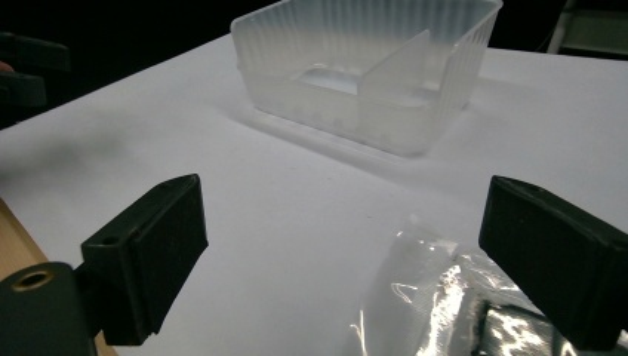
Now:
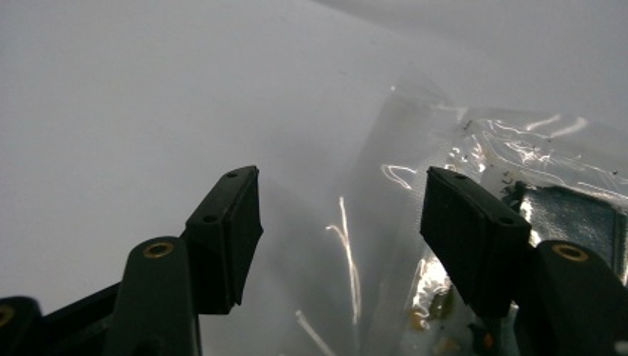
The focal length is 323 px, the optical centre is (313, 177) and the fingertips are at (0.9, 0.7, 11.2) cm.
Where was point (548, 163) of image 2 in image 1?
[511, 288]
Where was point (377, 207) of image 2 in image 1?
[386, 315]
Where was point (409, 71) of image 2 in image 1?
[414, 216]
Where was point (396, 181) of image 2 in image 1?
[401, 297]
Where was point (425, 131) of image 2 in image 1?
[424, 260]
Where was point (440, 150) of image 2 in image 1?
[435, 274]
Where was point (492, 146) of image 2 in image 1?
[472, 273]
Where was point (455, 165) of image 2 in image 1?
[444, 286]
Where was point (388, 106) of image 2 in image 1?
[397, 240]
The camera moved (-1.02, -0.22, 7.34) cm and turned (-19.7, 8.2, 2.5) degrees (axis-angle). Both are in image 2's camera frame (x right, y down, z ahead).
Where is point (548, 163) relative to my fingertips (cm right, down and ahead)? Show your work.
Same point in image 1: (511, 288)
Lens distortion: small
Without the rotation = (511, 288) rotated by (19.7, -8.2, -2.5) degrees = (446, 163)
Parallax in x = 446 − 548 = -102 px
Pixels from centre = 446 − 313 = 133 px
Depth = (focal length × move right − pixels from centre × move ahead) ÷ parallax = (323 × (-1.02) − 133 × 7.34) ÷ (-102) = (-329.46 − 976.22) ÷ (-102) = -1305.68 ÷ (-102) = 12.8 cm
Right of the camera ≈ 9.5 cm
Down from the camera ≈ -0.5 cm
Offset = (right, down, depth) − fingertips = (9.5, -0.5, 12.8) − (0.9, 0.7, 11.2) = (8.6, -1.2, 1.6) cm
Would closing now pinch that exact spot? no
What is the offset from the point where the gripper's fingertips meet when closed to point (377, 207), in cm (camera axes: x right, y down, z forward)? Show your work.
Same point in image 1: (386, 315)
Lens distortion: small
Without the rotation = (386, 315) rotated by (19.7, -8.2, -2.5) degrees = (338, 193)
Parallax in x = 338 − 377 = -39 px
Pixels from centre = 338 − 313 = 25 px
Depth = (focal length × move right − pixels from centre × move ahead) ÷ parallax = (323 × (-1.02) − 25 × 7.34) ÷ (-39) = (-329.46 − 183.5) ÷ (-39) = -512.96 ÷ (-39) = 13.2 cm
Right of the camera = (x − centre x) × depth ÷ focal length = (377 − 313) × 13.2 ÷ 323 = 2.6 cm
Down from the camera = (y − centre y) × depth ÷ focal length = (207 − 177) × 13.2 ÷ 323 = 1.2 cm
Offset = (right, down, depth) − fingertips = (2.6, 1.2, 13.2) − (0.9, 0.7, 11.2) = (1.7, 0.5, 2.0) cm
Would closing now pinch that exact spot? no
